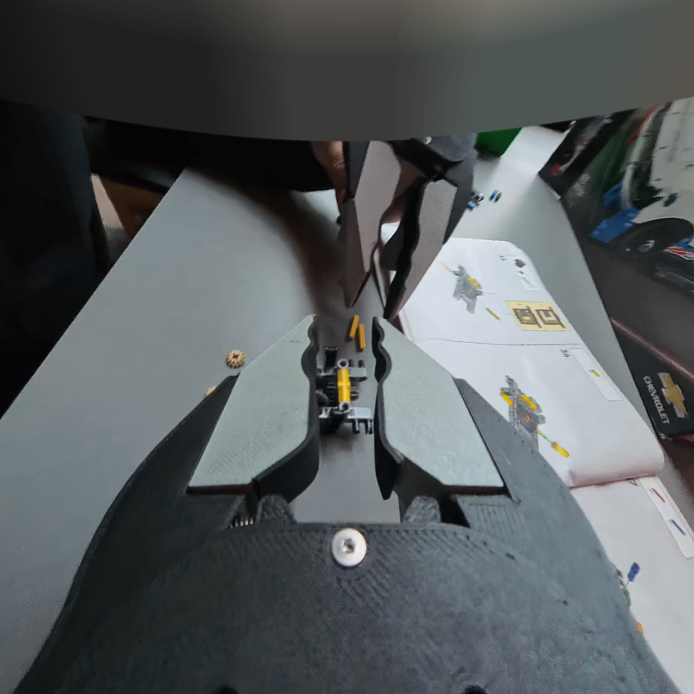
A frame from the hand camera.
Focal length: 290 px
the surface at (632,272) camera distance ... 31.7 centimetres
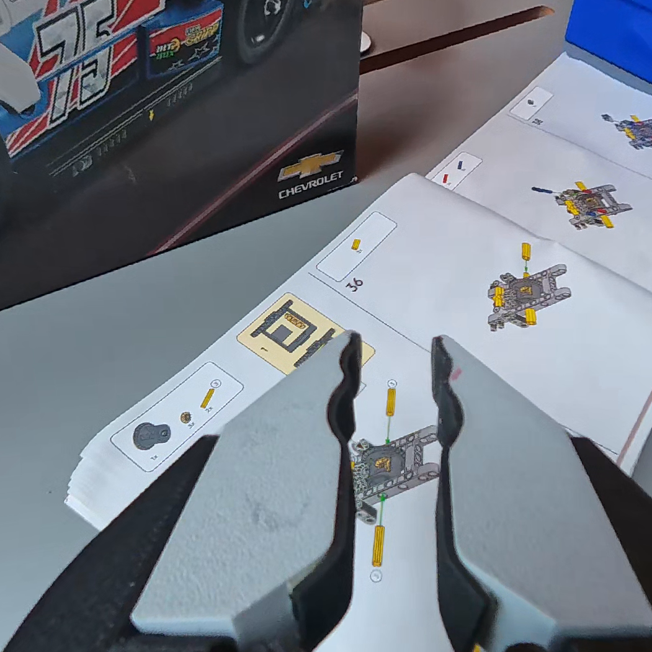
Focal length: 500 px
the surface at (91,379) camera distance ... 24.4 centimetres
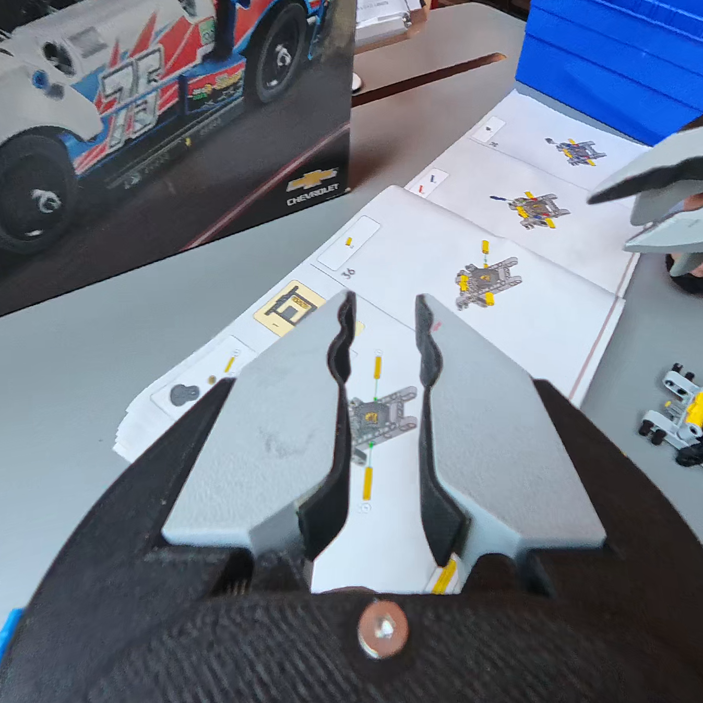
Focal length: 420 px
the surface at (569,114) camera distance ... 46.3 centimetres
